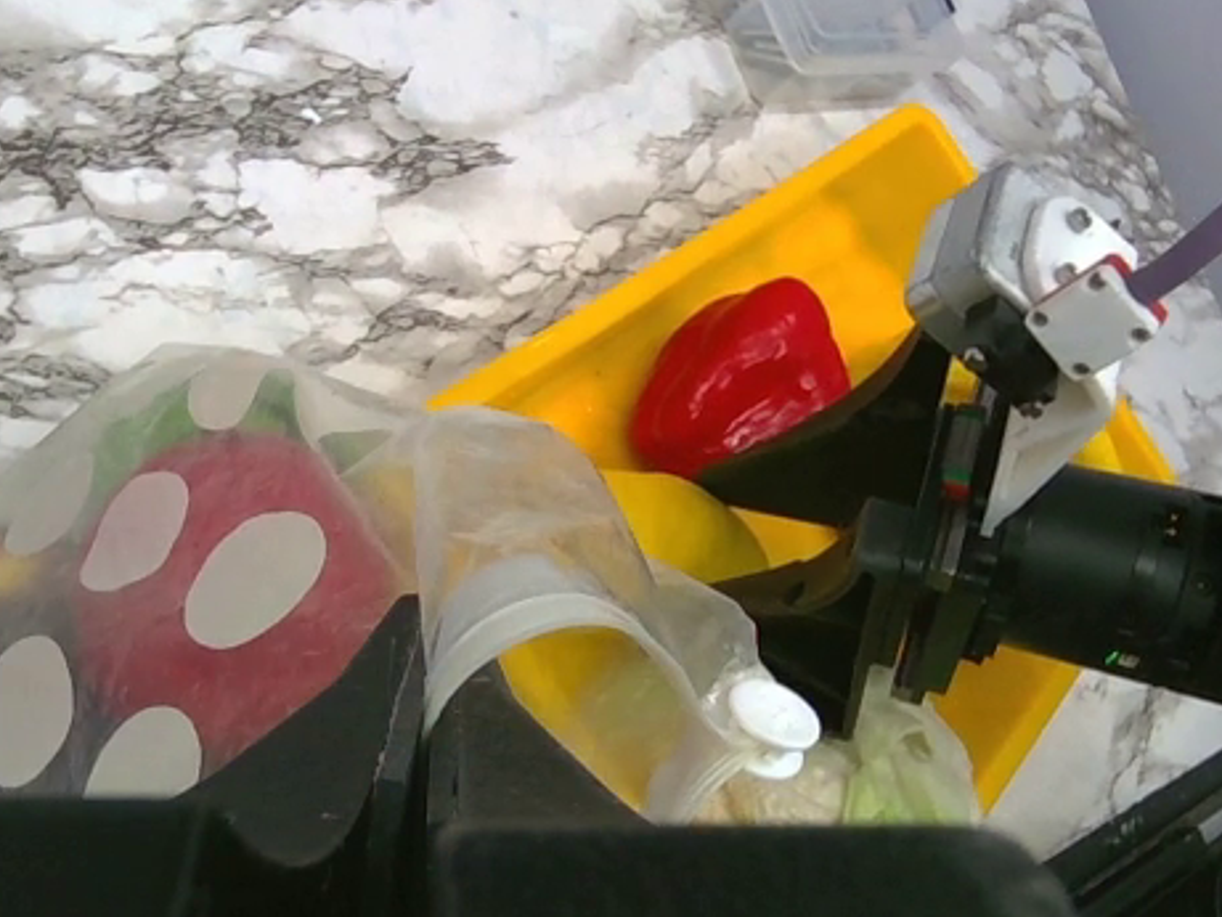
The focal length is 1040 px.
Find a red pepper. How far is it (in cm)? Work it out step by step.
Location: (754, 364)
Opposite edges: (632, 426), (828, 327)
Size in the image = √((828 - 632)² + (426 - 327)²) = 220 px
True size ≈ 8.7 cm
Depth = focal length × true size / size in the image = 1040 × 8.7 / 220 = 41.1 cm
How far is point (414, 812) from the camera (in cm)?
8.3
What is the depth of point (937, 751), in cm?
33.6
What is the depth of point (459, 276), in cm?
42.8
